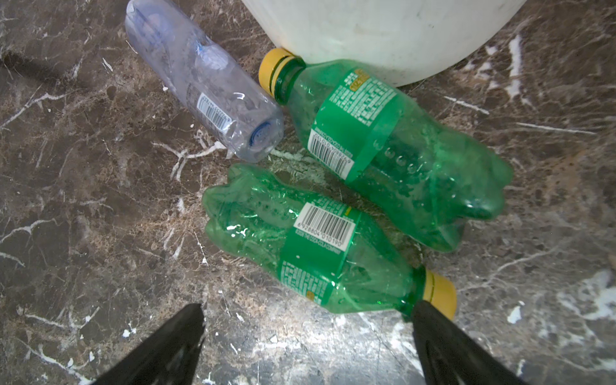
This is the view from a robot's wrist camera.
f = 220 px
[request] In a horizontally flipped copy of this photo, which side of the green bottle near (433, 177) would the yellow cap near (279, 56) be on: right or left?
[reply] right
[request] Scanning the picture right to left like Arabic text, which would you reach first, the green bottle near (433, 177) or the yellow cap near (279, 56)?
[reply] the green bottle
